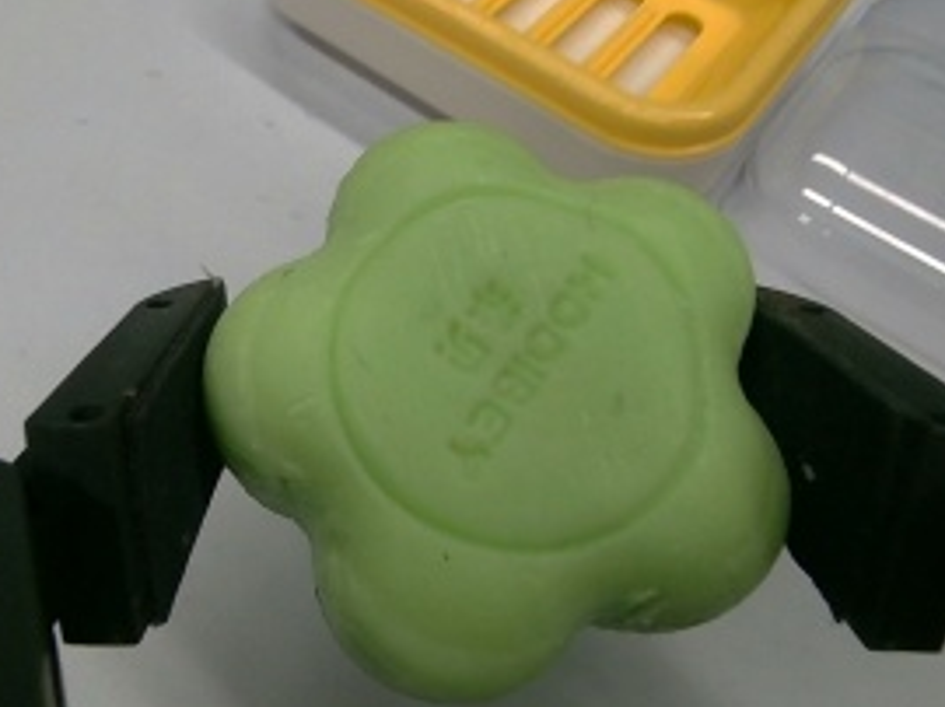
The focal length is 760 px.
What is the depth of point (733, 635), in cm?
13.3
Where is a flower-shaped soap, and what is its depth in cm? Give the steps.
Position in the image: (477, 407)
Edge pixels: (406, 135), (582, 626)
Span in pixels = √((582 - 406)² + (626 - 135)²) = 522 px
Real span ≈ 5.1 cm
Distance = focal length · real span / span in pixels = 760 · 5.1 / 522 = 7.4 cm
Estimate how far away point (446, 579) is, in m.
0.07
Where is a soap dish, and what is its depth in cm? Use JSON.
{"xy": [596, 15], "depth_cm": 20.0}
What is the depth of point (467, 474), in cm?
6.8
